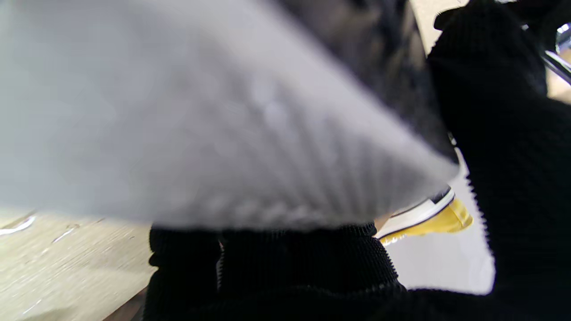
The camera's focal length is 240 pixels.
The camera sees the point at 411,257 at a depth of 498 millimetres.
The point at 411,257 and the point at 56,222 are 549 millimetres apart.
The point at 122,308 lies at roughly 409 millimetres from the camera.
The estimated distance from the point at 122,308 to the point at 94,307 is 102 millimetres.
